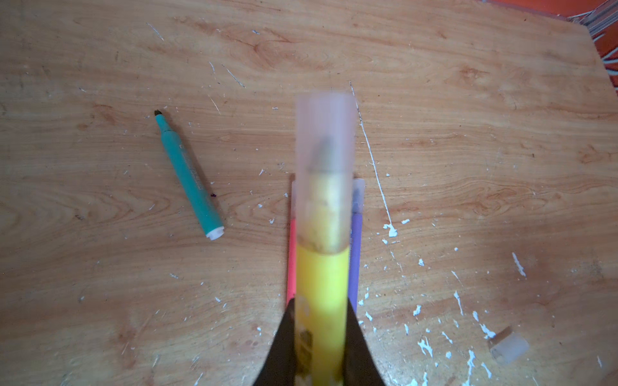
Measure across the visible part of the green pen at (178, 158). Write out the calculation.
True size ~ 12.5 cm
Opposite edges: (155, 110), (218, 237)
Size in pixels = sqrt((218 - 155)**2 + (237 - 110)**2) = 142 px
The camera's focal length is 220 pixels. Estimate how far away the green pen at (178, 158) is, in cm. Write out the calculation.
Depth = focal length * true size / size in pixels = 220 * 12.5 / 142 = 19.4 cm
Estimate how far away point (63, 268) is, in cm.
16.3
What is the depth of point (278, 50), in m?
0.258
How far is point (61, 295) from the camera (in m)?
0.159
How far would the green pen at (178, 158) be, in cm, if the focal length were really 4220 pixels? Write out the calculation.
Depth = focal length * true size / size in pixels = 4220 * 12.5 / 142 = 371.5 cm
